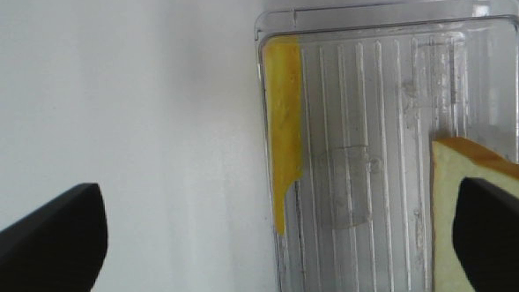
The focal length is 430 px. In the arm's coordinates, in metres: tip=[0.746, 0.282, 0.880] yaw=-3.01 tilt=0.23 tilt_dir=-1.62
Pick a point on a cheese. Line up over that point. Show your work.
Cheese: pixel (284, 126)
Spot straight below the gripper: (265, 114)
Error right in the image ≈ 0.010 m
Error up in the image ≈ -0.002 m
Image right, in the arm's axes = (cos(yaw), sin(yaw)) = (cos(-3.01), sin(-3.01)) = (-0.991, -0.131)
Image up, in the arm's axes = (-sin(yaw), cos(yaw)) = (0.131, -0.991)
Move = error right × image right + error up × image up = 0.010 × (-0.991, -0.131) + (-0.002) × (0.131, -0.991) = (-0.010, 0.001) m
New position = tip + move = (0.746, 0.282) + (-0.010, 0.001) = (0.736, 0.283) m
Length of the move = √((-0.010)² + 0.001²) = 0.010 m
Lined up before the move (within 0.02 m)? 0.010 < 0.02, so yes
